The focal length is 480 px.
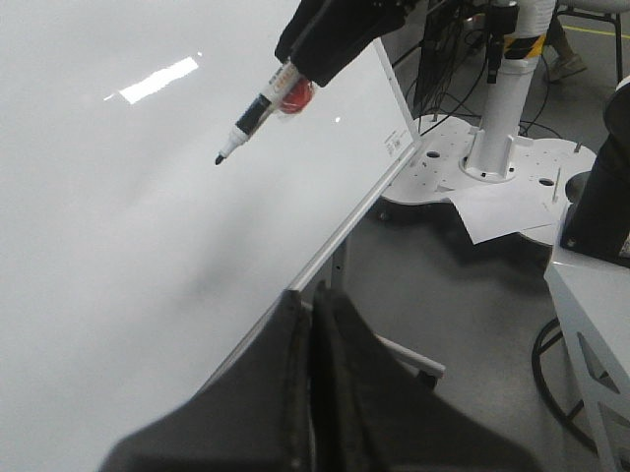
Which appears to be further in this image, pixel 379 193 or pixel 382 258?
pixel 382 258

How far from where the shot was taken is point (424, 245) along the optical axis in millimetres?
1909

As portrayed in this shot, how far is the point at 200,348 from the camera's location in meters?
0.45

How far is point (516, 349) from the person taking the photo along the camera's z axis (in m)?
1.51

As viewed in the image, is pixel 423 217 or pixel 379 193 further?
pixel 423 217

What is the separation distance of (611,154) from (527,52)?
1.36 meters

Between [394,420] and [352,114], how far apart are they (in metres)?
0.64

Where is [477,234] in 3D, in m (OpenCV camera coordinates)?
(0.598, 0.075, 1.785)

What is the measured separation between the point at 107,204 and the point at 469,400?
49.01 inches

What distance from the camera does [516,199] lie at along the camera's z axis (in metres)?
1.97

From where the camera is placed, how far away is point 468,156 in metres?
2.20

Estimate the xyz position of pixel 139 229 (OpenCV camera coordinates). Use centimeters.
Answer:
(-15.3, 1.3, 42.1)

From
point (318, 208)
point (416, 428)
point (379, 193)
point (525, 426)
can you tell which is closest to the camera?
point (416, 428)

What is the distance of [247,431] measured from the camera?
0.199 ft

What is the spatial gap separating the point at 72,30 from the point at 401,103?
0.54 m

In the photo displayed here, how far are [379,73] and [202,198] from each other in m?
0.41

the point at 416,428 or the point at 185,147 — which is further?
the point at 185,147

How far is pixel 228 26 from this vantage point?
1.688 feet

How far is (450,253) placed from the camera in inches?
73.71

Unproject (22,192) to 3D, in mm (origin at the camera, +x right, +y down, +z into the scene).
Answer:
(-218, -16, 361)

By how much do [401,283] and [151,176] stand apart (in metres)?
1.40

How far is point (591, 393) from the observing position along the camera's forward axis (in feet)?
1.60

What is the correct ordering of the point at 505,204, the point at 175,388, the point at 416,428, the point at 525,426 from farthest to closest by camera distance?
the point at 505,204 → the point at 525,426 → the point at 175,388 → the point at 416,428
